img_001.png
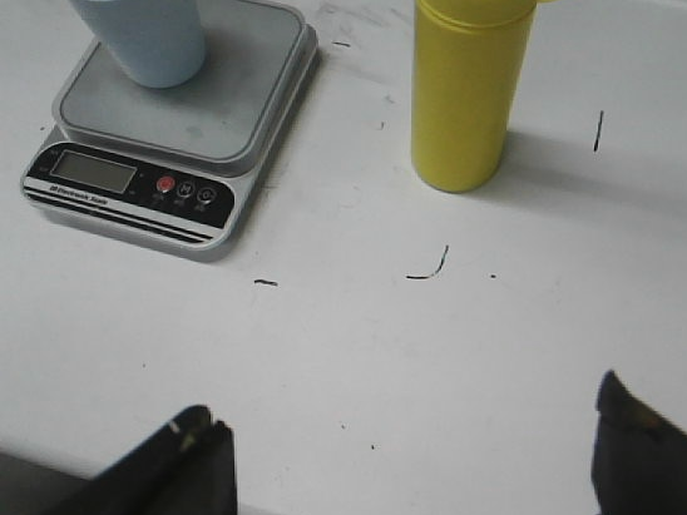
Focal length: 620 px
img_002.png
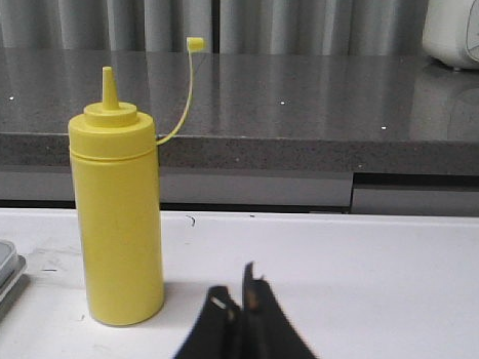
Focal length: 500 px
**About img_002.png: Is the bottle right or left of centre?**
left

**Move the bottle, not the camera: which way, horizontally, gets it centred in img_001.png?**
left

